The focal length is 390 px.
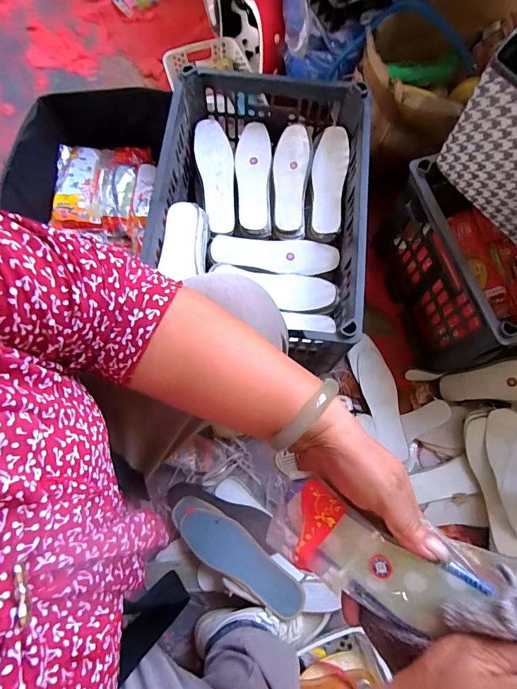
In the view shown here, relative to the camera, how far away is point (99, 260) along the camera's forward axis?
29.1cm

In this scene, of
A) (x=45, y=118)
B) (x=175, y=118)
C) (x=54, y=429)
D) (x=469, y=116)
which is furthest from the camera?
(x=45, y=118)

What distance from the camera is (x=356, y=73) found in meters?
0.834

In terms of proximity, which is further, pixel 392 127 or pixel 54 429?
pixel 392 127

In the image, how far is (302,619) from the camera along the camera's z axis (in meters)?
0.673

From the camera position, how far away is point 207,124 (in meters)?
0.804

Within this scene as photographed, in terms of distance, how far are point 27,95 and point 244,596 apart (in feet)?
4.259

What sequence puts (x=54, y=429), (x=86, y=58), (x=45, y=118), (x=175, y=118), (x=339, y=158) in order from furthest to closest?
(x=86, y=58) > (x=45, y=118) > (x=339, y=158) > (x=175, y=118) > (x=54, y=429)

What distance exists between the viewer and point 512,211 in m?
0.596

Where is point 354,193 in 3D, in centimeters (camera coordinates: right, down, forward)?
(16.9, -26.3, 70.6)

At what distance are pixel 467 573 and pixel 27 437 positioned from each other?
0.289 metres

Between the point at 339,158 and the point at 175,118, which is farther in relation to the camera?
the point at 339,158

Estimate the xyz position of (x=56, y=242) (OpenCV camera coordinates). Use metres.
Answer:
(-0.137, -0.069, 0.268)

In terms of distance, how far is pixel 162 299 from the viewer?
0.303 meters

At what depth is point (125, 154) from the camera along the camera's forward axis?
3.140 ft

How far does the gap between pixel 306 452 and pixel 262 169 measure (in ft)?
2.120

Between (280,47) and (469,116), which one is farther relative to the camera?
(280,47)

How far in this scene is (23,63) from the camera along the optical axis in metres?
1.123

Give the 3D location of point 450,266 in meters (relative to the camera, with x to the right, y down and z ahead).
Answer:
(0.324, -0.130, 0.678)

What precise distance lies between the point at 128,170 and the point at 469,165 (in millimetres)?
728

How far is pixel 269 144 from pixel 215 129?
0.388ft

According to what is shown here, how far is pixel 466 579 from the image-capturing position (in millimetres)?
253

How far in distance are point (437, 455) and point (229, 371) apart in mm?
630
